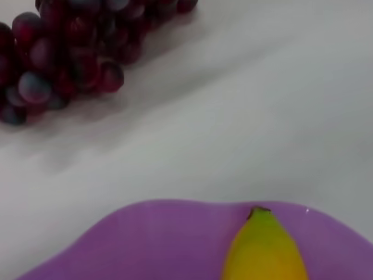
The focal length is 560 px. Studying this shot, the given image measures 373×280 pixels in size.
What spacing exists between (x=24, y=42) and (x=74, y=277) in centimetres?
14.0

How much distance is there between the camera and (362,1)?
0.378 metres

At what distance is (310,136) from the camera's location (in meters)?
0.313

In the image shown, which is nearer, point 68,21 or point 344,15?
point 68,21

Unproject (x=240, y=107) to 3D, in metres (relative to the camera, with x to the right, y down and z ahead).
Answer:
(0.031, -0.019, 0.326)

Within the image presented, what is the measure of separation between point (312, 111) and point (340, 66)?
0.040 metres

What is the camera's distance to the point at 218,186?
0.962ft

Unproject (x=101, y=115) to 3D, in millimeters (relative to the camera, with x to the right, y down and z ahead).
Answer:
(-49, -14, 323)

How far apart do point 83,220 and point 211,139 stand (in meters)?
0.084

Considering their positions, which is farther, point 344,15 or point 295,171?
point 344,15

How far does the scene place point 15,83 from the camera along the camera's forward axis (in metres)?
0.315

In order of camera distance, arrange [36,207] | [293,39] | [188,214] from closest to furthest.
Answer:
1. [188,214]
2. [36,207]
3. [293,39]

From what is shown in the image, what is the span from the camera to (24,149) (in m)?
0.308

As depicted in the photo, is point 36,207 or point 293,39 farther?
point 293,39

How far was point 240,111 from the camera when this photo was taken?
0.324 m

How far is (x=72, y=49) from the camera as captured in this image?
1.003 feet

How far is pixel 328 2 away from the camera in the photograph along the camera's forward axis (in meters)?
0.378

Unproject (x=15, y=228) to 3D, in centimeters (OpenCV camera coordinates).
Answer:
(-8.6, 4.5, 27.8)

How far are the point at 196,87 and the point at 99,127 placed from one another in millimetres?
63

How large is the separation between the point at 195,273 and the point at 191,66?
146mm

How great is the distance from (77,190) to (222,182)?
77mm

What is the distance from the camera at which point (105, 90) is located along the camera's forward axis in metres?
0.315

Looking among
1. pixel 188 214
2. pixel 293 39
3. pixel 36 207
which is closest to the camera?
pixel 188 214
